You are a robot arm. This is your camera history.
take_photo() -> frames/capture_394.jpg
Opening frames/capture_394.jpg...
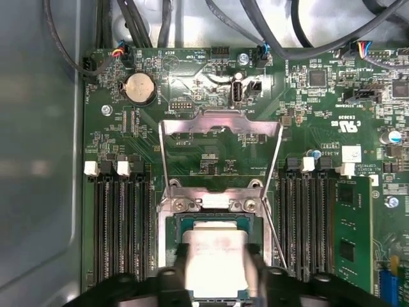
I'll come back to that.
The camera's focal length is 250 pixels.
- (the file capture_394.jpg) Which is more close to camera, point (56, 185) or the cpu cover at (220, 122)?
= point (56, 185)
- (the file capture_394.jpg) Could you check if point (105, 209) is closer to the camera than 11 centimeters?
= No
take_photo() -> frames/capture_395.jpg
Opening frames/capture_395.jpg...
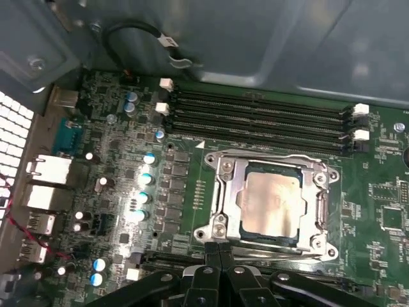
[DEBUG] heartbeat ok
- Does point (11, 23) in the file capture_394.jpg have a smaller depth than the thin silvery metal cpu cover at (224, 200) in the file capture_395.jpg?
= Yes
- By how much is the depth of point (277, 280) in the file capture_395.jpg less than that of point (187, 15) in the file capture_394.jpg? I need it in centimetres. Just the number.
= 8.5
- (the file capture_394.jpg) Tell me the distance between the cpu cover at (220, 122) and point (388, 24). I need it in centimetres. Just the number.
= 14.5
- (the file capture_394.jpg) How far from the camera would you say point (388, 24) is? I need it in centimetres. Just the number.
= 18.4
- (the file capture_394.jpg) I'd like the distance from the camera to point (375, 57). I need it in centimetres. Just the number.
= 17.6
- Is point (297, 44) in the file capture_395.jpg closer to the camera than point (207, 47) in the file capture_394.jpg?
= Yes
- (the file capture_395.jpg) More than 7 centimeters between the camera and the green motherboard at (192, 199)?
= Yes
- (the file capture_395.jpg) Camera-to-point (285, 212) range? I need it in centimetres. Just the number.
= 17.8
